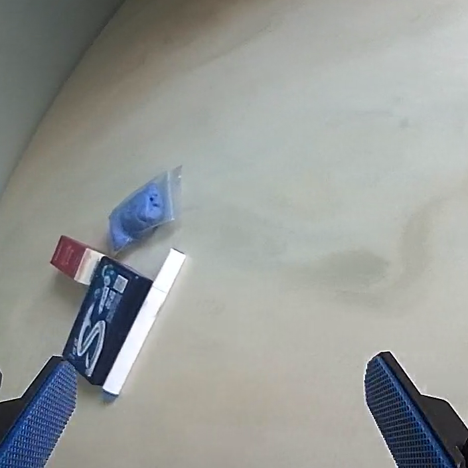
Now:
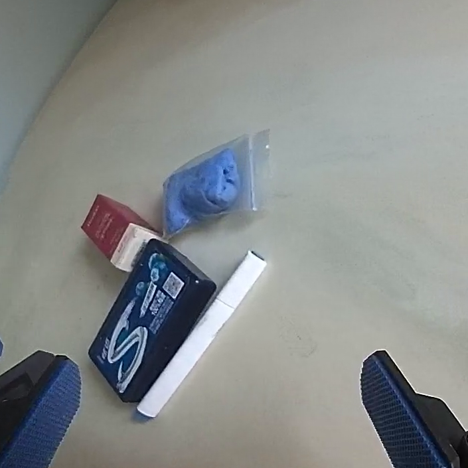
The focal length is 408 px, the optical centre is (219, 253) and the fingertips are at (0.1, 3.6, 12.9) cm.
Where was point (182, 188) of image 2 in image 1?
[121, 216]
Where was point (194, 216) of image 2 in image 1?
[132, 234]
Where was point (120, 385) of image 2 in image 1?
[88, 371]
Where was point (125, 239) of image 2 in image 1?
[83, 260]
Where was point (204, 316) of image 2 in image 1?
[145, 302]
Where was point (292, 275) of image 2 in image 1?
[203, 259]
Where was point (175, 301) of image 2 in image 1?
[123, 294]
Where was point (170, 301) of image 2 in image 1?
[119, 295]
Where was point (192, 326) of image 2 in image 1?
[137, 311]
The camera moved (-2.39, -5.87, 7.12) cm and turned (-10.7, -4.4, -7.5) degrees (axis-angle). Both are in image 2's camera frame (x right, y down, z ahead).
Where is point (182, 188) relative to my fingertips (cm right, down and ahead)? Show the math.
In image 1: (121, 216)
Lens distortion: small
With the camera's turn undone = (121, 216) rotated by (10.7, 4.4, 7.5) degrees = (161, 127)
Disparity in y = 127 - 188 = -61 px
Pixels from centre = 127 - 253 = -126 px
Depth = (focal length · move down - pixels from centre · move ahead) / disparity = (408 · (-5.87) - (-126) · 7.12) / (-61) = (-2394.96 - (-897.12)) / (-61) = -1497.84 / (-61) = 24.6 cm
Right of the camera = (x - centre x) · depth / focal length = (182 - 219) · 24.6 / 408 = -2.2 cm
Down from the camera = (y - centre y) · depth / focal length = (188 - 253) · 24.6 / 408 = -3.9 cm
From the fingertips = (right, down, depth) - fingertips = (-2.2, -3.9, 24.6) - (0.1, 3.6, 12.9) = (-2.3, -7.5, 11.7) cm
Would closing now pinch that exact spot? no
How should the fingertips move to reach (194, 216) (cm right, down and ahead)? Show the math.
In image 1: (132, 234)
Lens distortion: small
With the camera's turn undone = (132, 234) rotated by (10.7, 4.4, 7.5) degrees = (171, 148)
Disparity in y = 148 - 216 = -68 px
Pixels from centre = 148 - 253 = -105 px
Depth = (focal length · move down - pixels from centre · move ahead) / disparity = (408 · (-5.87) - (-105) · 7.12) / (-68) = (-2394.96 - (-747.6)) / (-68) = -1647.36 / (-68) = 24.2 cm
Right of the camera = (x - centre x) · depth / focal length = (194 - 219) · 24.2 / 408 = -1.5 cm
Down from the camera = (y - centre y) · depth / focal length = (216 - 253) · 24.2 / 408 = -2.2 cm
From the fingertips = (right, down, depth) - fingertips = (-1.5, -2.2, 24.2) - (0.1, 3.6, 12.9) = (-1.6, -5.8, 11.3) cm
Would closing now pinch that exact spot? no
